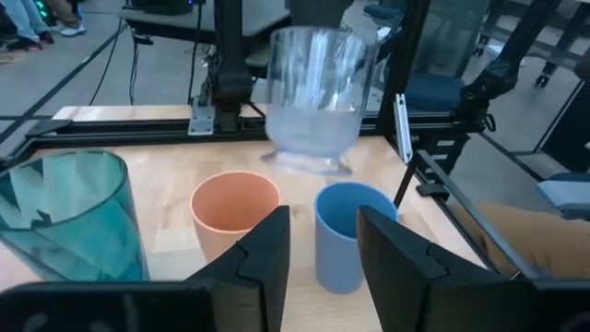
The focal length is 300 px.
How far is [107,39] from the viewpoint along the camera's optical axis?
155.33 inches

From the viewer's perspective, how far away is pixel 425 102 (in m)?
1.74

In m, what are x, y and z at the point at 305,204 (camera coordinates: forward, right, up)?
(0.514, 0.014, -0.060)

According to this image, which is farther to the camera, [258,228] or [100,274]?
[100,274]

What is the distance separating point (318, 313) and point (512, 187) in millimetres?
2265

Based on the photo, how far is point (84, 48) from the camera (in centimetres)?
360.9

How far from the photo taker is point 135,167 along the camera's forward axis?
21.92 inches

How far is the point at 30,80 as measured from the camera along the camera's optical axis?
9.256 ft

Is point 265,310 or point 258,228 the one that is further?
point 258,228

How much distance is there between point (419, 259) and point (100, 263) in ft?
0.82

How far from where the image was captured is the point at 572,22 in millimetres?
2851

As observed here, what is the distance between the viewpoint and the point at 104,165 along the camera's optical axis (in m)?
0.25

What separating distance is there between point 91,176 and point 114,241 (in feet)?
0.22

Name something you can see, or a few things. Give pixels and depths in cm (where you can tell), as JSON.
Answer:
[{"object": "small orange cup", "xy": [234, 211], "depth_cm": 30.2}, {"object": "clear cup", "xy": [317, 92]}]

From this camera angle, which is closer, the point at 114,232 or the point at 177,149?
the point at 114,232

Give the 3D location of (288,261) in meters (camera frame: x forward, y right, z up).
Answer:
(0.095, -0.003, -0.029)

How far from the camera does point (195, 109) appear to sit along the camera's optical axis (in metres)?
0.69

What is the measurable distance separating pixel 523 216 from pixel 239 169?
0.59 meters
